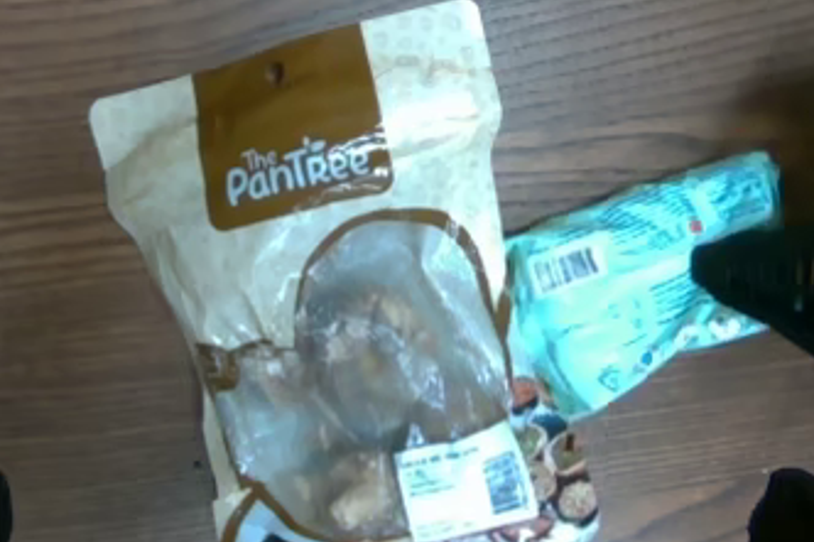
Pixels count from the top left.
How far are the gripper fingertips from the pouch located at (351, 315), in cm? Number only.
20.5

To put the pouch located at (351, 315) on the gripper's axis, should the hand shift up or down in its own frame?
down

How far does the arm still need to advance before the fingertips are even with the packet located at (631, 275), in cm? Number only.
20.6

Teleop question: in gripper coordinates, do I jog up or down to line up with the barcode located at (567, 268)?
down

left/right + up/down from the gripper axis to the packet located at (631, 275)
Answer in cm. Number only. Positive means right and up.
(10.2, -9.0)

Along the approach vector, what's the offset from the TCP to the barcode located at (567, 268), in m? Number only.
0.207

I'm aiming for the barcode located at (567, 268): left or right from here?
right

